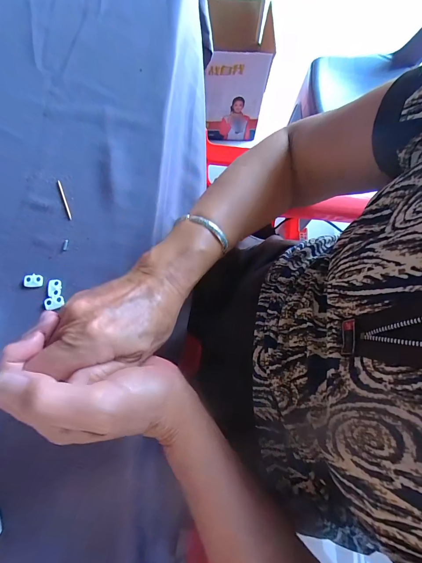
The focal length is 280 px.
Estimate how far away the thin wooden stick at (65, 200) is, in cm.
33.3
